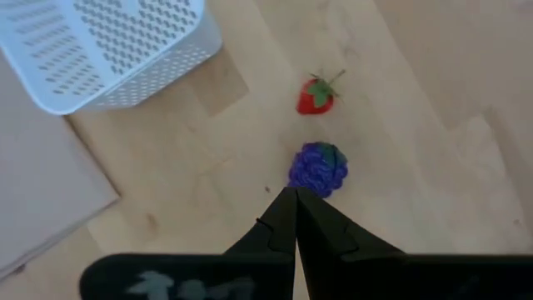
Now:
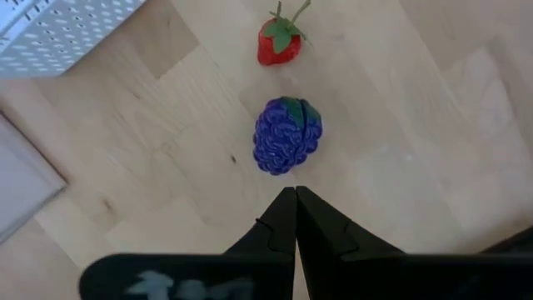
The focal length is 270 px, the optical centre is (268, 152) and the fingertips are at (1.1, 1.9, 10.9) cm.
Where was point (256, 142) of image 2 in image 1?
[291, 177]
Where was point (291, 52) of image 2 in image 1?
[325, 107]
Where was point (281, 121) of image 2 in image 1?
[316, 162]
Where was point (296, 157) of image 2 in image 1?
[324, 192]
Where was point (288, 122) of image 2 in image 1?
[321, 163]
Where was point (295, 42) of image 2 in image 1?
[329, 100]
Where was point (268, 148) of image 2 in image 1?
[303, 183]
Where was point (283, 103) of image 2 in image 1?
[318, 147]
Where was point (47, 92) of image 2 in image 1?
[118, 121]
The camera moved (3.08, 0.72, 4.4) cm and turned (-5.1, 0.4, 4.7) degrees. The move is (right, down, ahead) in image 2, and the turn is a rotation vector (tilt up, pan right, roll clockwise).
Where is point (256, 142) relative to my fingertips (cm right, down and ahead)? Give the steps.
Match in image 1: (291, 177)
Lens distortion: small
Corrected for the turn = (291, 177) rotated by (5.1, -0.4, -4.7) degrees = (290, 151)
Shift in x = 290 - 256 = 34 px
Pixels from centre = 290 - 268 = 22 px
Depth = (focal length × move right - pixels from centre × move ahead) / shift = (270 × 3.08 - 22 × 4.4) / 34 = (831.6 - 96.8) / 34 = 734.8 / 34 = 21.6 cm
Right of the camera = (x - centre x) × depth / focal length = (256 - 268) × 21.6 / 270 = -1.0 cm
Down from the camera = (y - centre y) × depth / focal length = (142 - 152) × 21.6 / 270 = -0.8 cm
From the fingertips = (right, down, depth) - fingertips = (-1.0, -0.8, 21.6) - (1.1, 1.9, 10.9) = (-2.1, -2.7, 10.7) cm
Between the fingers? no
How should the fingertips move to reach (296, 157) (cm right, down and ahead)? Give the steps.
Match in image 1: (324, 192)
Lens distortion: small
Corrected for the turn = (324, 192) rotated by (5.1, -0.4, -4.7) degrees = (324, 163)
Shift in x = 324 - 296 = 28 px
Pixels from centre = 324 - 268 = 56 px
Depth = (focal length × move right - pixels from centre × move ahead) / shift = (270 × 3.08 - 56 × 4.4) / 28 = (831.6 - 246.4) / 28 = 585.2 / 28 = 20.9 cm
Right of the camera = (x - centre x) × depth / focal length = (296 - 268) × 20.9 / 270 = 2.2 cm
Down from the camera = (y - centre y) × depth / focal length = (157 - 152) × 20.9 / 270 = 0.4 cm
From the fingertips = (right, down, depth) - fingertips = (2.2, 0.4, 20.9) - (1.1, 1.9, 10.9) = (1.1, -1.5, 10.0) cm
Between the fingers? no
